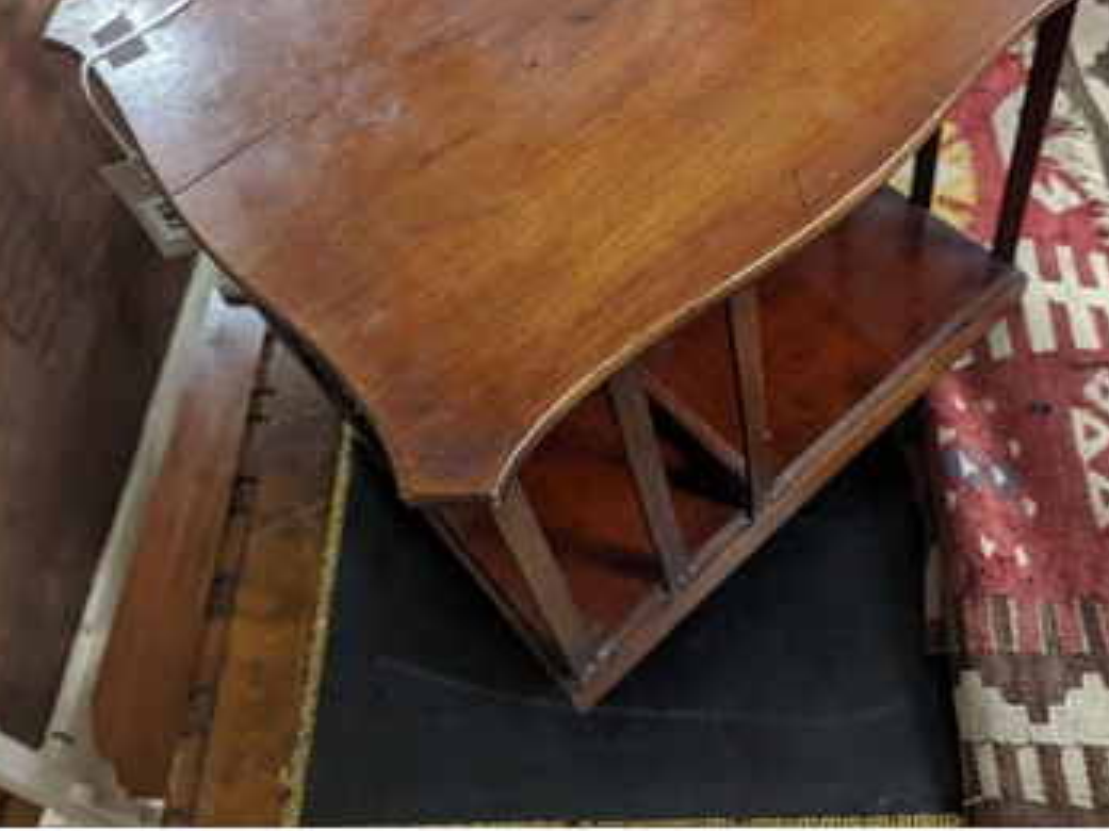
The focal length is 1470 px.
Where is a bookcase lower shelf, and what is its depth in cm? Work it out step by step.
Location: (711, 426)
Opposite edges: (512, 618), (960, 234)
Apparent size = sqrt((960 - 512)**2 + (618 - 234)**2) = 590 px
True size ~ 33.0 cm
Depth = focal length * true size / apparent size = 1470 * 33.0 / 590 = 82.2 cm
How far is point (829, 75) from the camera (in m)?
0.677
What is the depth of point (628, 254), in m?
0.633
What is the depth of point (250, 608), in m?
0.960
